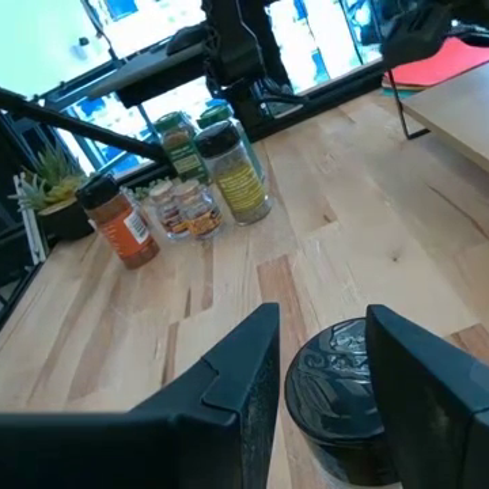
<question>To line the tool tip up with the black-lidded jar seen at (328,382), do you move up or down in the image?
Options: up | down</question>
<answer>down</answer>
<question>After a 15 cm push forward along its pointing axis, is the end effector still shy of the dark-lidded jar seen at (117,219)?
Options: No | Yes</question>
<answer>Yes</answer>
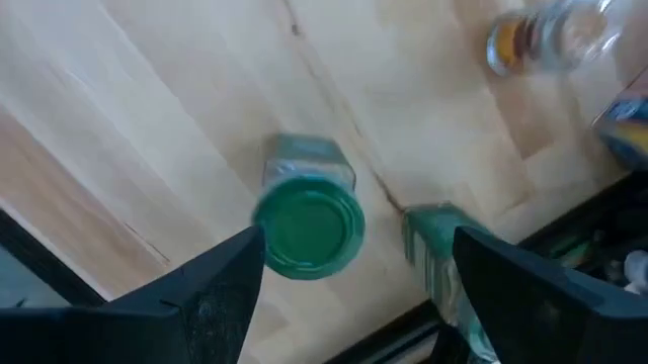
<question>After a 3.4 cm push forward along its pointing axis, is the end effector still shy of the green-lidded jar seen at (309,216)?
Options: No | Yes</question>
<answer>No</answer>
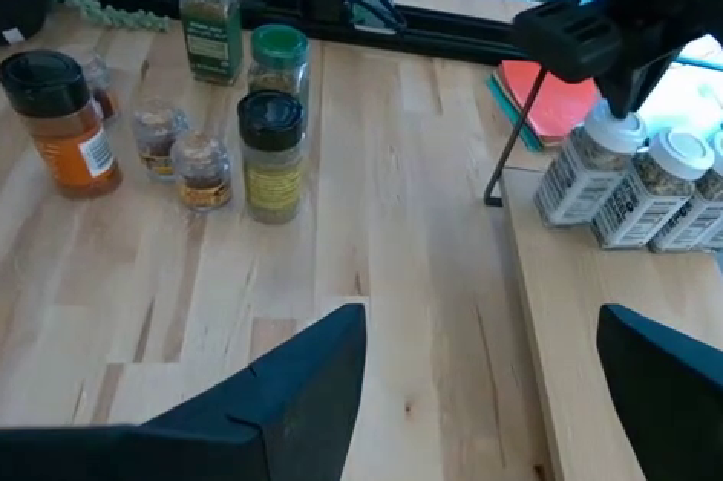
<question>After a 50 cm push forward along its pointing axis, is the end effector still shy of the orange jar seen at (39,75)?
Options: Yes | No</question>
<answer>No</answer>
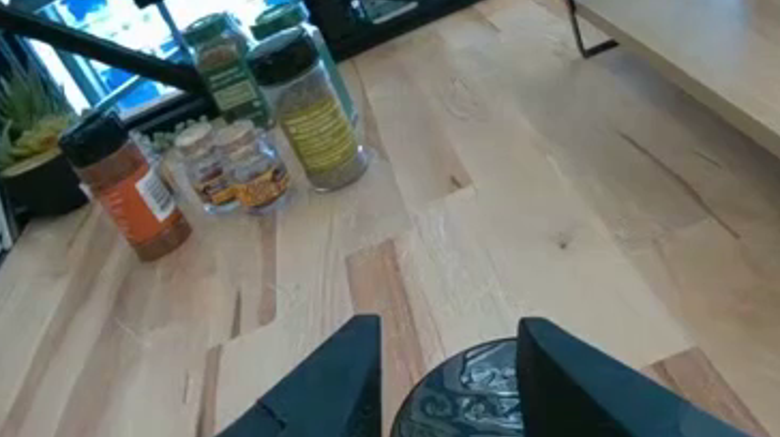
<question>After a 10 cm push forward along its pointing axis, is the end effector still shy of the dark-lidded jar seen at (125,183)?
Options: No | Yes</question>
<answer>Yes</answer>
